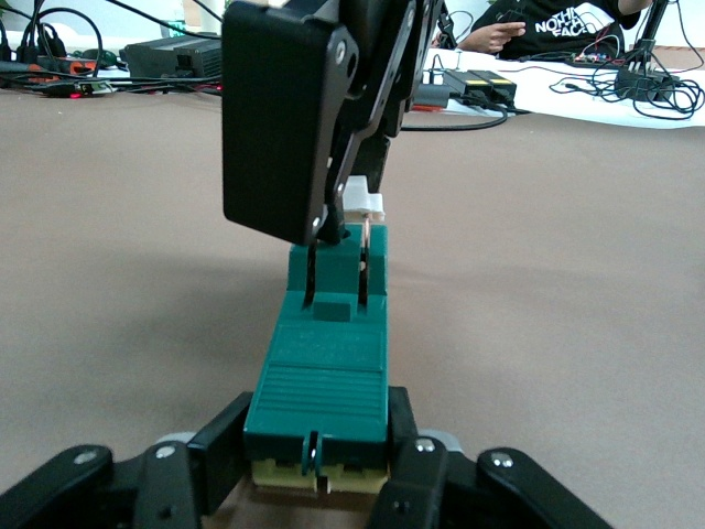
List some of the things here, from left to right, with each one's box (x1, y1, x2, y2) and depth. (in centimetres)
1. black power supply box: [121, 35, 221, 78]; 62.0 cm
2. black power supply box: [444, 71, 517, 107]; 63.8 cm

